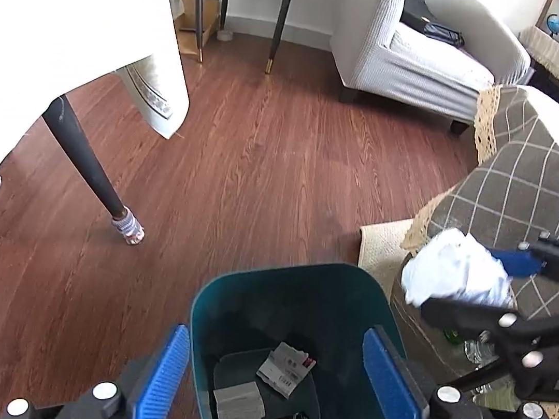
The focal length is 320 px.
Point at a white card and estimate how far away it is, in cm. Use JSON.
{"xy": [285, 367], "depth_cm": 53.1}
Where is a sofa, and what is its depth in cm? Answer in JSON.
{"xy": [422, 54], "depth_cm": 85.6}
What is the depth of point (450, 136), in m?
1.17
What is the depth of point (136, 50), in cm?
26.9
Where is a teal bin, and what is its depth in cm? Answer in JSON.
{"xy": [225, 303], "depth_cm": 37.8}
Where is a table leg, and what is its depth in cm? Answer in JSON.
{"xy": [90, 173], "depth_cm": 44.9}
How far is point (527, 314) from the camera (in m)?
0.21
